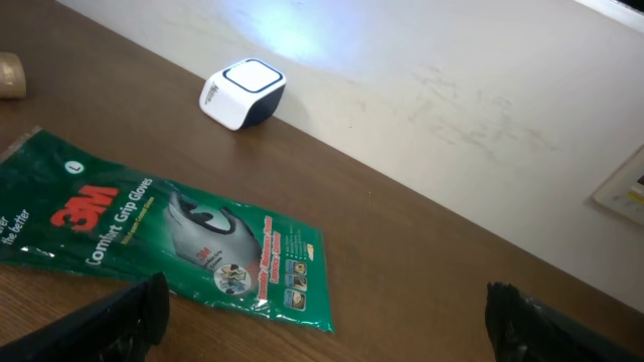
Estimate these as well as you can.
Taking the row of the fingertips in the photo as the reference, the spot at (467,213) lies above it.
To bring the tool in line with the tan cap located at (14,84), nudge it left.
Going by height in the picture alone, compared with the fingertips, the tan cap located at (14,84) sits higher.
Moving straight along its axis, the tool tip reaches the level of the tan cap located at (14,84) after 287 mm.
